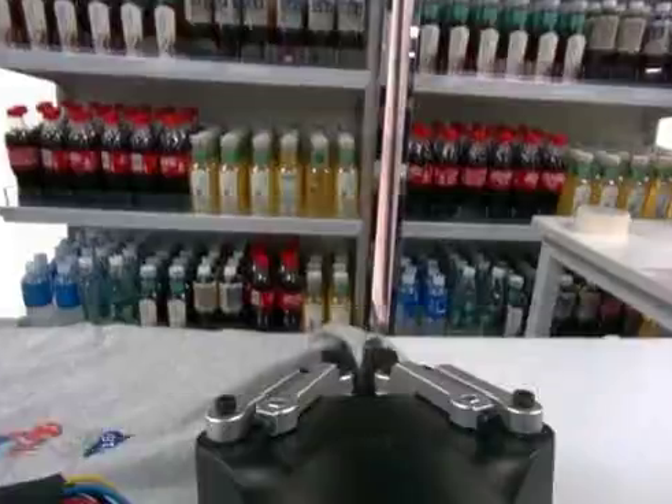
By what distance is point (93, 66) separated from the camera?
1.07 meters

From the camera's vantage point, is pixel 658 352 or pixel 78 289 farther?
pixel 78 289

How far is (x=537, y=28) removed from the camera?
43.43 inches

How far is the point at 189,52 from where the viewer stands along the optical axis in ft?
3.66

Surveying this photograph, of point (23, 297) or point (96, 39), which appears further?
point (23, 297)

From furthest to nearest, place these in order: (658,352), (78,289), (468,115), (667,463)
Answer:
1. (468,115)
2. (78,289)
3. (658,352)
4. (667,463)

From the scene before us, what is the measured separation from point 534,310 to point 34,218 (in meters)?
1.24

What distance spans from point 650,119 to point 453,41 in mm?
840

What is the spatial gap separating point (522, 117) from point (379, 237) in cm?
70.2

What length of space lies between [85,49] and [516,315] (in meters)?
1.29

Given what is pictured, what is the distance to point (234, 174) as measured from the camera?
114.2 cm

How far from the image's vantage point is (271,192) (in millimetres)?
1159

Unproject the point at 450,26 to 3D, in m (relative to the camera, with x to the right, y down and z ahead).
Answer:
(0.281, -0.547, 1.099)

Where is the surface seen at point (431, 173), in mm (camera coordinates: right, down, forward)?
(246, -201, 1157)

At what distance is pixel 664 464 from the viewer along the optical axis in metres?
0.27

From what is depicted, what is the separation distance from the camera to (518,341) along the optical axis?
1.384 feet

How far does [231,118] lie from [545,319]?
3.499 feet

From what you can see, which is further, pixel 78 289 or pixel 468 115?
pixel 468 115

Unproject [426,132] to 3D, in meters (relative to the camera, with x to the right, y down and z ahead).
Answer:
(0.236, -0.311, 1.180)

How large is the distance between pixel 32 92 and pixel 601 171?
75.63 inches

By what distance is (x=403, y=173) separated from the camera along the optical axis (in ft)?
3.40

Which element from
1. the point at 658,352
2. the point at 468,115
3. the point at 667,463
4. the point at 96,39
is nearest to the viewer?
the point at 667,463

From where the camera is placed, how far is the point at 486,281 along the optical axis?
122.5cm
